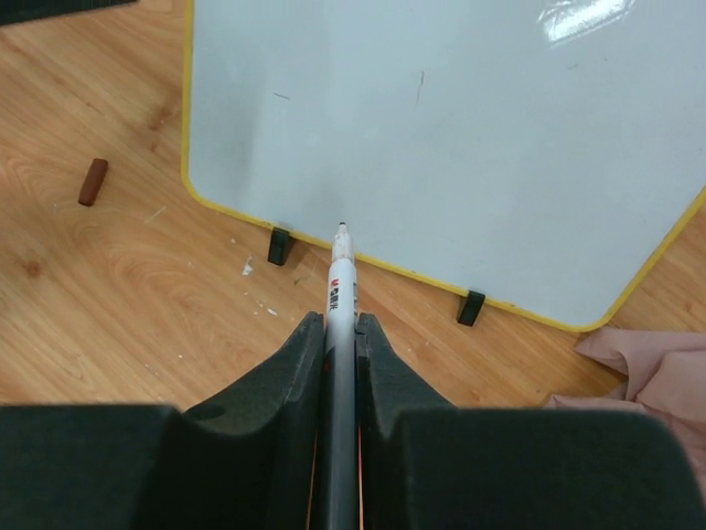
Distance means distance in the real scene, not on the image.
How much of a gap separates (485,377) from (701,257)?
0.234 metres

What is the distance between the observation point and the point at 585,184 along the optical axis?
300mm

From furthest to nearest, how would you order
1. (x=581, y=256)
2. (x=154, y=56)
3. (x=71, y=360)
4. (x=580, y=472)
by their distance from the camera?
(x=154, y=56) → (x=71, y=360) → (x=581, y=256) → (x=580, y=472)

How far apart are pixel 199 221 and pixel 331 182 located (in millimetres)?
134

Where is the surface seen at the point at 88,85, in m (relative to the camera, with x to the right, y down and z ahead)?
(-0.244, -0.166, 0.439)

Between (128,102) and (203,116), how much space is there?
0.146 m

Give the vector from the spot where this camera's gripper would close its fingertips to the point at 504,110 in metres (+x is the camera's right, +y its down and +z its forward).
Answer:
(0.096, -0.113, 0.137)

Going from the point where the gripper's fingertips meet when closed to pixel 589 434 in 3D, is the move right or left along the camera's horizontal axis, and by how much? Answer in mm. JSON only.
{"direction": "right", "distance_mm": 20}

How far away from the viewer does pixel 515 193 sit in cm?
31.5

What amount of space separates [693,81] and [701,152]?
0.044 meters

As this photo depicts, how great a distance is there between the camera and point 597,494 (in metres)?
0.030

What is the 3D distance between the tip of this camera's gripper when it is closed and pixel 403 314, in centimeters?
24.9

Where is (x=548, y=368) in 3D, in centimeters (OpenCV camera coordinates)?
(16.1, 8.5, 38.5)

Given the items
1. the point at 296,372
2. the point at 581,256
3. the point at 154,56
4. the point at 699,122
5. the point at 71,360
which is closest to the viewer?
the point at 296,372

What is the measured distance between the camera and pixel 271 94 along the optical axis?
1.041ft

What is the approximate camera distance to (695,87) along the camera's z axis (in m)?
0.255

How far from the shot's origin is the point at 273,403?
80mm

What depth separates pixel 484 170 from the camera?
1.022 ft

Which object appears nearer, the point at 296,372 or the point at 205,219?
the point at 296,372

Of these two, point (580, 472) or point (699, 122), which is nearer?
point (580, 472)

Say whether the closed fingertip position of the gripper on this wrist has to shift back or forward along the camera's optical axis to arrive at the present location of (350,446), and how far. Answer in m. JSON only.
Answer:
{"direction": "back", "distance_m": 0.047}

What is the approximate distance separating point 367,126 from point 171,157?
20.2 cm

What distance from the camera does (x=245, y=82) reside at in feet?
1.039

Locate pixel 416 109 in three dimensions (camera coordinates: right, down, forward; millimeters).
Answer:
(40, -99, 300)

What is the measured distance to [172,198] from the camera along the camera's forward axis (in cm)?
41.1

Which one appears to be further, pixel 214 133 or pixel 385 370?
pixel 214 133

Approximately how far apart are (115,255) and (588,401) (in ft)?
1.287
